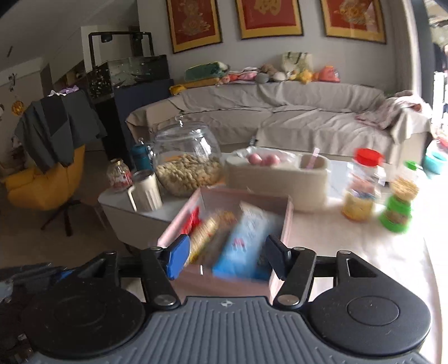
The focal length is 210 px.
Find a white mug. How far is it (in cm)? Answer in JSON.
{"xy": [145, 193], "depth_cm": 70.8}
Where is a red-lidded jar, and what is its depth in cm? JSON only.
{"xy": [361, 190], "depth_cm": 36.4}
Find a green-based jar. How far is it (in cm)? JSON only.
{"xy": [397, 207], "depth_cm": 33.0}
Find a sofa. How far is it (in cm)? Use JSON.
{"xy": [280, 117], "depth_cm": 158.2}
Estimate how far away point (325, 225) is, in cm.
40.1
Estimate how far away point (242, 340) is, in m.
0.04
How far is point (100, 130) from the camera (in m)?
1.31
